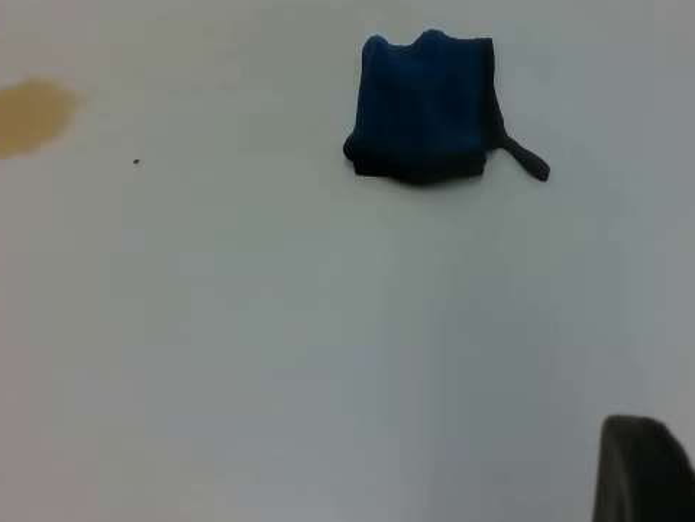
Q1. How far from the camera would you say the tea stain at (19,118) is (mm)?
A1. 617

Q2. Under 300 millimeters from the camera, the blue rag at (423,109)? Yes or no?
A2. No

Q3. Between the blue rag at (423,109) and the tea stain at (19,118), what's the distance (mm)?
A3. 279

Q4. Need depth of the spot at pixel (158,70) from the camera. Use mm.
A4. 635

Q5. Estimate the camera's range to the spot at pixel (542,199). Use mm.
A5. 565

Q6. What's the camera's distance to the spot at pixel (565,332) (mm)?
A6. 516

